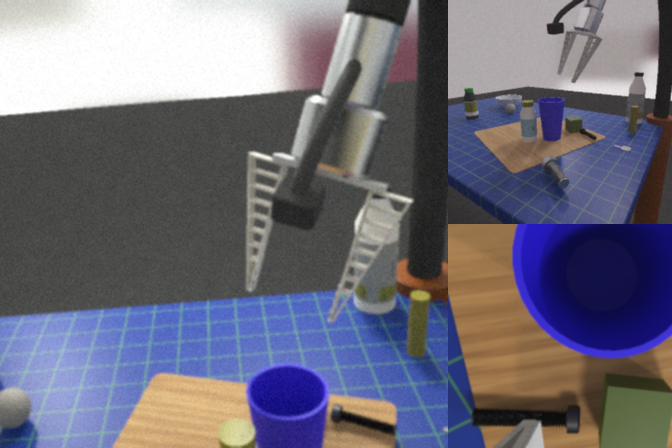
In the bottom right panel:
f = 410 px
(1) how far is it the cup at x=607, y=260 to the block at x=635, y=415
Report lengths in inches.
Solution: 3.9
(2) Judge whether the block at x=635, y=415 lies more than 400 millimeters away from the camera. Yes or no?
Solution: No.
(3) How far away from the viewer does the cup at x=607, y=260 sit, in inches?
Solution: 10.4
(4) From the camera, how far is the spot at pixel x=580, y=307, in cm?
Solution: 25.1
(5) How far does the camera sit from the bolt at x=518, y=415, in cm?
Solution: 26.8
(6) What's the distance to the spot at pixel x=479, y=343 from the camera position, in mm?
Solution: 278
